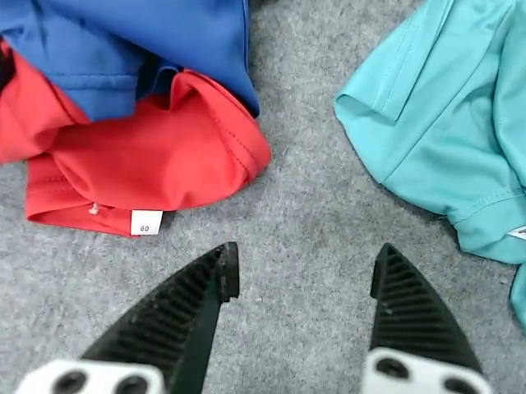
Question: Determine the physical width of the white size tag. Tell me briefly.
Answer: That'd be about 1.5 cm.

